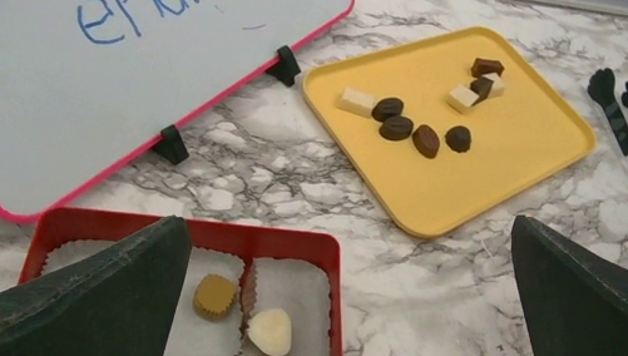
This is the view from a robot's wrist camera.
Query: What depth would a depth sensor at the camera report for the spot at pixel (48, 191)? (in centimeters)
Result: 40.7 centimetres
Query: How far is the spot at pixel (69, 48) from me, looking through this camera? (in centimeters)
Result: 40.8 centimetres
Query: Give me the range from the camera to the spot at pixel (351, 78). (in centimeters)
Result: 58.8 centimetres
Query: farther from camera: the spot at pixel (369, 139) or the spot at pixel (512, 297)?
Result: the spot at pixel (369, 139)
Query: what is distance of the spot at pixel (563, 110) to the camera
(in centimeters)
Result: 63.5 centimetres
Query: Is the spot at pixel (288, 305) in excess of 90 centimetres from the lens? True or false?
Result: false
